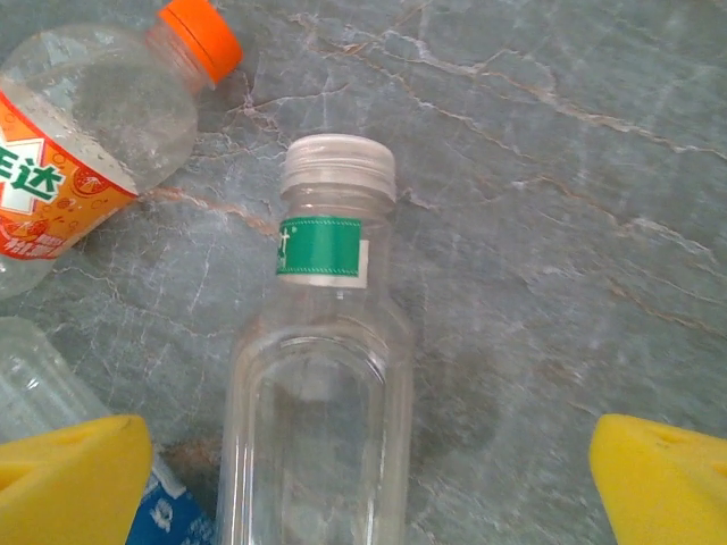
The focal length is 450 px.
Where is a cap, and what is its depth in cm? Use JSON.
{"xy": [347, 159], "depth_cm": 14.4}
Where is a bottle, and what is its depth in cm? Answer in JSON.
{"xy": [99, 108], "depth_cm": 14.8}
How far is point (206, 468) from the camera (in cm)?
18.1
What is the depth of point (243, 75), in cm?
19.8
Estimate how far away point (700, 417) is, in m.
0.17
